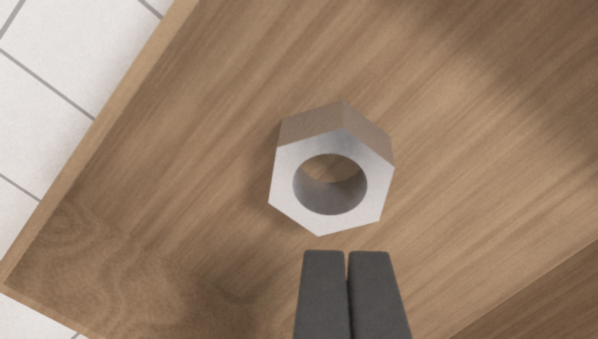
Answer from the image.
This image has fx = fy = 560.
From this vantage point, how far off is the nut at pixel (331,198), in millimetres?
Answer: 167 mm
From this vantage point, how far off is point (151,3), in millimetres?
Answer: 150 mm
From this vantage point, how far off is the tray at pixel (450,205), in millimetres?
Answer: 176 mm
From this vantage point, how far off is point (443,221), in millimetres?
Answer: 180 mm
